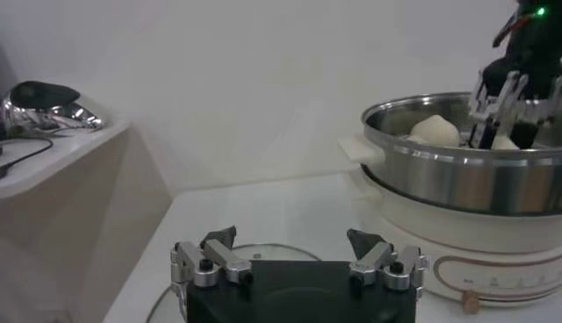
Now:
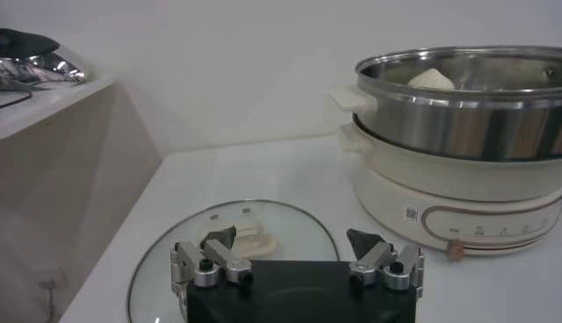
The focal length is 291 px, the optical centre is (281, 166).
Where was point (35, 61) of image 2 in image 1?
[56, 110]
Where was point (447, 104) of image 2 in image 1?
[452, 159]
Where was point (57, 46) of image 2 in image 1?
[78, 95]
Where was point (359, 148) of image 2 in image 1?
[368, 196]
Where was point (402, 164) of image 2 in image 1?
[411, 214]
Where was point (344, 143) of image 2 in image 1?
[353, 190]
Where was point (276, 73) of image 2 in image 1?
[283, 115]
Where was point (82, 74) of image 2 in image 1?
[99, 120]
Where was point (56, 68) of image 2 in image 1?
[75, 115]
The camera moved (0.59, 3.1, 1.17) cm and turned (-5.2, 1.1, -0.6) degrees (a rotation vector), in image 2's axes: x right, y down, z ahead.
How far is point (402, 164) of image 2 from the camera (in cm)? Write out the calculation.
Same point in image 1: (411, 214)
Lens distortion: small
Corrected for the turn = (411, 214) rotated by (5.2, -1.1, 0.6) degrees = (403, 188)
Shift in y = 188 - 164 = 24 px
Pixels from centre = 188 - 166 = 22 px
Depth = (focal length × move down - pixels from centre × move ahead) / shift = (291 × 3.1 - 22 × 1.17) / 24 = (902.1 - 25.74) / 24 = 876.36 / 24 = 36.5 cm
